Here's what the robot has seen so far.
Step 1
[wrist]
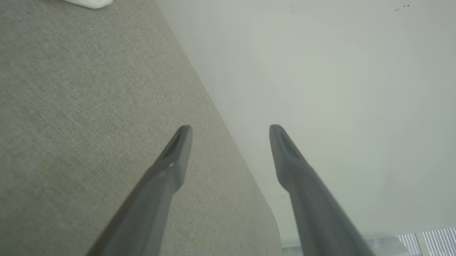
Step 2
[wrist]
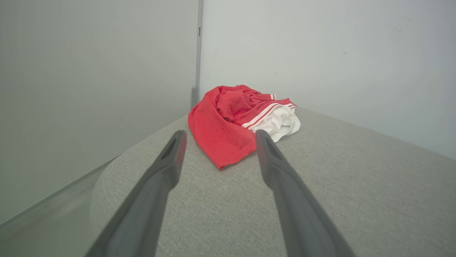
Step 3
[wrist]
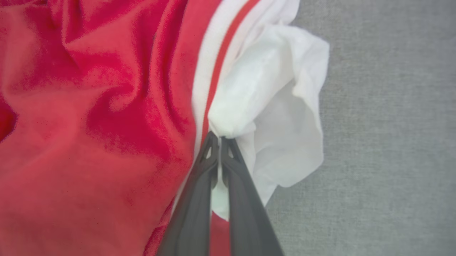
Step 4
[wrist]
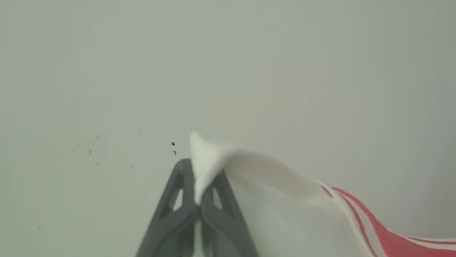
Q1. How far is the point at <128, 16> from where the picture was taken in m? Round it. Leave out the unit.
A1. 0.42

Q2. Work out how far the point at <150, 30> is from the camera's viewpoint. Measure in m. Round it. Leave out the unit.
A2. 0.43

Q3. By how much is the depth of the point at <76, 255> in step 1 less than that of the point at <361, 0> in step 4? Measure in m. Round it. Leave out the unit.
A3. 0.37

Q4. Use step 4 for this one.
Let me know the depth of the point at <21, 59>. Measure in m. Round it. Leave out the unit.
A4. 0.38

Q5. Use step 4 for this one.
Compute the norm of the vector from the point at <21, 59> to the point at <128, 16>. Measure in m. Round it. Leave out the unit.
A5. 0.14

